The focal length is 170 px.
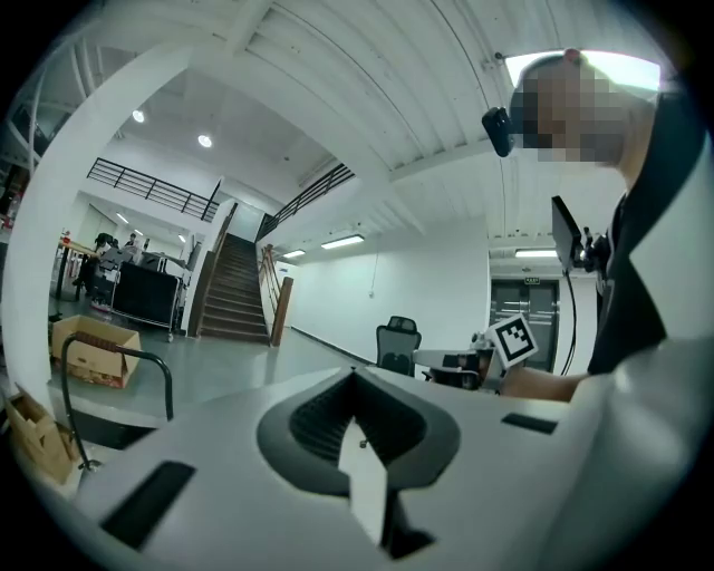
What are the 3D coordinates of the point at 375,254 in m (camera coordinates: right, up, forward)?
(0.445, 0.661, 3.421)

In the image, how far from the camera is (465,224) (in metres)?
2.264

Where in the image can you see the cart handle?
(111, 349)

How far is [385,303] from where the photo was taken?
9.808ft

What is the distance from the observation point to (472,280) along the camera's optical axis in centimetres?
206.5

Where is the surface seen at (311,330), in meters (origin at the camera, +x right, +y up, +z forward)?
(-1.108, -1.162, 4.318)

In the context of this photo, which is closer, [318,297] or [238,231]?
[318,297]

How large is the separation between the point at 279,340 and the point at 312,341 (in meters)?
1.164

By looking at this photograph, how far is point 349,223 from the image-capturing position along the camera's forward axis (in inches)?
129.17

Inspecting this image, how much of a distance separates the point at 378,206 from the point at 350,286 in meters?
1.775

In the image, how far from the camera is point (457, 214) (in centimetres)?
225.7

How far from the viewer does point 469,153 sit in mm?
1146

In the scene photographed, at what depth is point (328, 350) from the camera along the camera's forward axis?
11.325 feet

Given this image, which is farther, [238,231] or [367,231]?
[238,231]

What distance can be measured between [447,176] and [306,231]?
2.977 m

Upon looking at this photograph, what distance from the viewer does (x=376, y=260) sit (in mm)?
3362

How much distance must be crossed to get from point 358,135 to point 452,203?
1.559 meters

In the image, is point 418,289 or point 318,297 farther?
point 318,297
